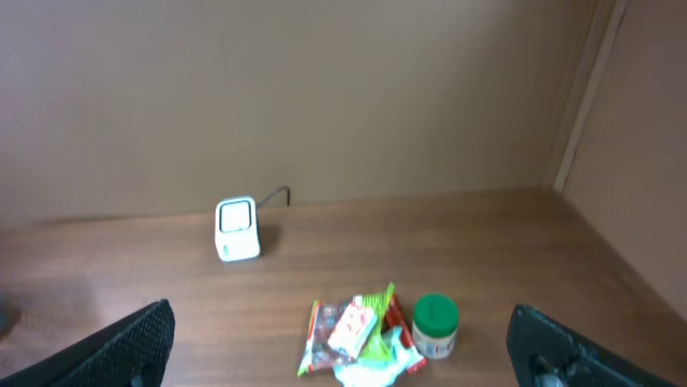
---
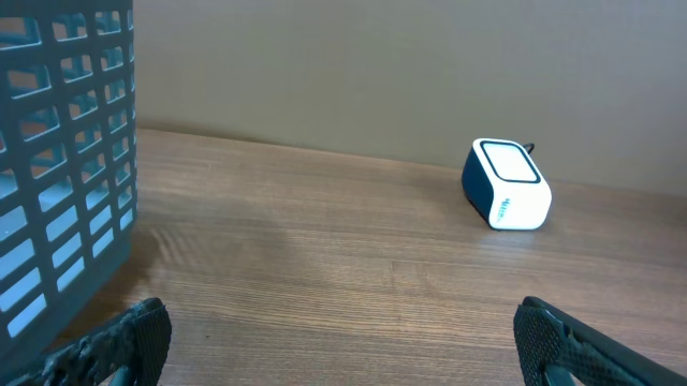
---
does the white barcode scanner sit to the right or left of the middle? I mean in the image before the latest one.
left
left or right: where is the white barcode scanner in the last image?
right
